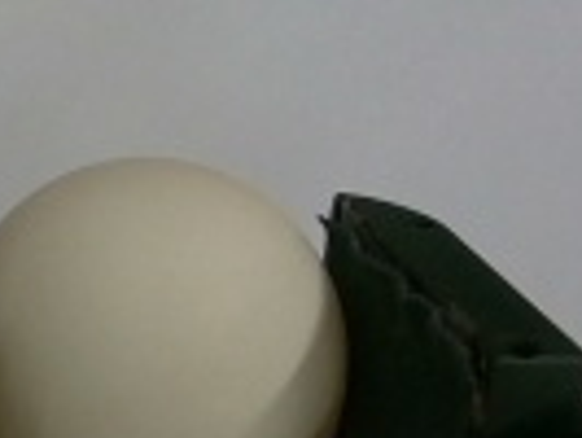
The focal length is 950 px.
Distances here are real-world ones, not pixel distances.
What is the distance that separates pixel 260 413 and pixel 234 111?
0.627ft

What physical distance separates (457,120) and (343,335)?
0.21m

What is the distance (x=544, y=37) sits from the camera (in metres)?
0.32

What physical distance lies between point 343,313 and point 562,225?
20.7 cm

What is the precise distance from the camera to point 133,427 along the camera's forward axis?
0.09 meters

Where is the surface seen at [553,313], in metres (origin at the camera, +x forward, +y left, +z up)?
(0.267, -0.065, -0.025)

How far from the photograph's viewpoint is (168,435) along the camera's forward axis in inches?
3.37

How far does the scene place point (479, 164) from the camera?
286mm

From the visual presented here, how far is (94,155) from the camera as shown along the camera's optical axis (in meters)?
0.25

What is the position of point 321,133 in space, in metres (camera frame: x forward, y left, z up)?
(0.275, -0.007, 0.024)

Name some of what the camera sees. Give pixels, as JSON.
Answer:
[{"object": "cream-white ball", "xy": [146, 356]}]

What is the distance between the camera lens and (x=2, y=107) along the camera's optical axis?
0.816ft

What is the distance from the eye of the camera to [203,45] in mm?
279

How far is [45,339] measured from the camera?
0.09 meters

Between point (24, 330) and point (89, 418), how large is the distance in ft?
0.04
